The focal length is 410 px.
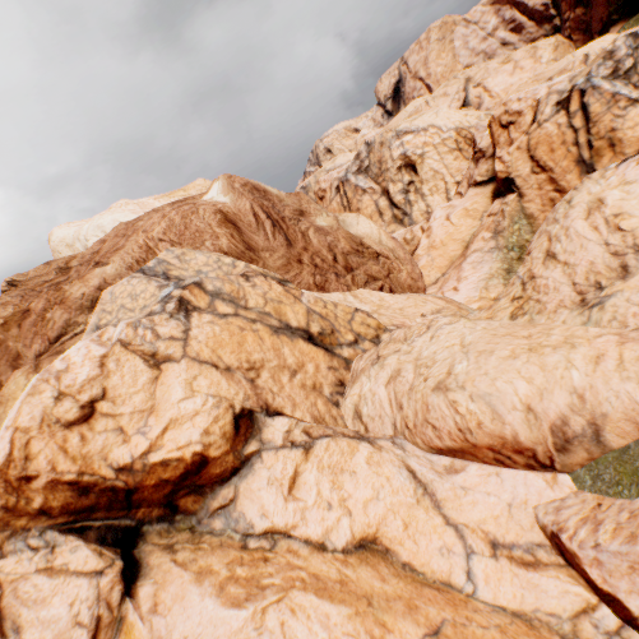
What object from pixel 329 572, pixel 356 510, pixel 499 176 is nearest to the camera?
pixel 329 572

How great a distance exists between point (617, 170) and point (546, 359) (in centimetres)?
528

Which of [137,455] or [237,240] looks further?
[237,240]

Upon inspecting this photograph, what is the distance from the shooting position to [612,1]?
50384 mm

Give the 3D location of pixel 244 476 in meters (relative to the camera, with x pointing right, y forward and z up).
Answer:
(-1.50, 8.36, -3.08)

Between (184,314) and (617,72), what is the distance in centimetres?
2446

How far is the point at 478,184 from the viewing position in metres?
29.6

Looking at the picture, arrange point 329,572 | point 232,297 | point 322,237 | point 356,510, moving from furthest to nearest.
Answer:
point 322,237 → point 232,297 → point 356,510 → point 329,572

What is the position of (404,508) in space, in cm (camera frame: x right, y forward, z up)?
(150, 746, -328)

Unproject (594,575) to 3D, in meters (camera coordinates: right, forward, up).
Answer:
(3.64, 5.71, -3.36)

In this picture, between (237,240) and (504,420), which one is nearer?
(504,420)

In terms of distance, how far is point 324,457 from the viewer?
8279 millimetres

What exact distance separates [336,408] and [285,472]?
8.80ft

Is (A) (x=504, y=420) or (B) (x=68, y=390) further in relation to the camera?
(B) (x=68, y=390)

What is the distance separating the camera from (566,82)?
22774 mm

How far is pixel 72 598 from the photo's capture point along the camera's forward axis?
6797 mm

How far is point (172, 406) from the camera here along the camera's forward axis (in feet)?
27.8

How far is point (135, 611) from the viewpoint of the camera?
672 cm

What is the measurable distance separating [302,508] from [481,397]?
150 inches

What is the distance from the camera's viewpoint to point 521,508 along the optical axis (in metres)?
6.95

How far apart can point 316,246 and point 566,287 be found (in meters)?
12.1

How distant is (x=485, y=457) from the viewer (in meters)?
7.50

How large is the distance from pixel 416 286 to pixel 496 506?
19.4 meters
